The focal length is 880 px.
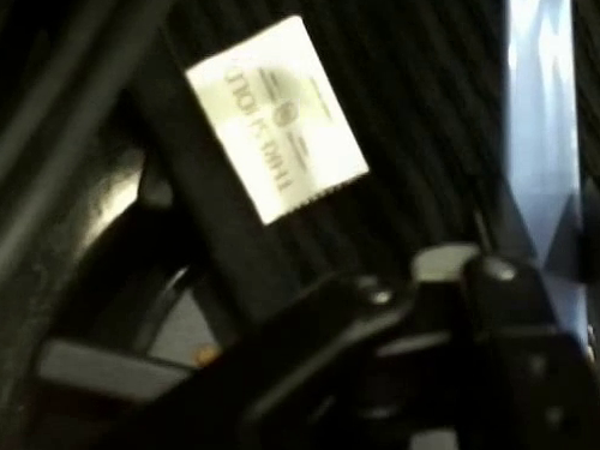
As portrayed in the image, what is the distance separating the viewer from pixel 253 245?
0.203 meters

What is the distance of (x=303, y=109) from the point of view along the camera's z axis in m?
0.200

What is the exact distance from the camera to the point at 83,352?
0.204 metres

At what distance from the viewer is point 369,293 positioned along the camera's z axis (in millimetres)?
119

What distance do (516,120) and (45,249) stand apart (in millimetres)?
165

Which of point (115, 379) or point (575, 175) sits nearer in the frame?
point (575, 175)

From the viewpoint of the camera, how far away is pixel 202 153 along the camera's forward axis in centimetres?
20.5

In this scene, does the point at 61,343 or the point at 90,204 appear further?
the point at 90,204

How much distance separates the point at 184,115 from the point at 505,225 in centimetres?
8.8

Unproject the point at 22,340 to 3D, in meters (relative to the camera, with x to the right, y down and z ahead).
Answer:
(-0.080, 0.033, 0.272)

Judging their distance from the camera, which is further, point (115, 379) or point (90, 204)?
point (90, 204)

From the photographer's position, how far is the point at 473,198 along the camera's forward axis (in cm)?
20.4

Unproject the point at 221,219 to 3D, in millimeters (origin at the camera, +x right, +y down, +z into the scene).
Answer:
(-17, -2, 203)

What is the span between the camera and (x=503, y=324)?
0.363 feet

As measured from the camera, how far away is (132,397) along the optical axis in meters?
0.203

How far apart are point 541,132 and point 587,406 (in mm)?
84

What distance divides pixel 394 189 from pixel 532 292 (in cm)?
8.5

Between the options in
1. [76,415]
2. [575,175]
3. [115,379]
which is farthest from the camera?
[76,415]

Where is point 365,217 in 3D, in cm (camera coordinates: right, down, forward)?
(1.5, -0.2, 20.4)

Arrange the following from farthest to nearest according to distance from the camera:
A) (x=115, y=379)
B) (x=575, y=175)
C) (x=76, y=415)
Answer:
(x=76, y=415)
(x=115, y=379)
(x=575, y=175)

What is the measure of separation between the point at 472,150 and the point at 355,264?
3.9 centimetres

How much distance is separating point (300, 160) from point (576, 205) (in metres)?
0.065

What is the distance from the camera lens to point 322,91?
0.653ft
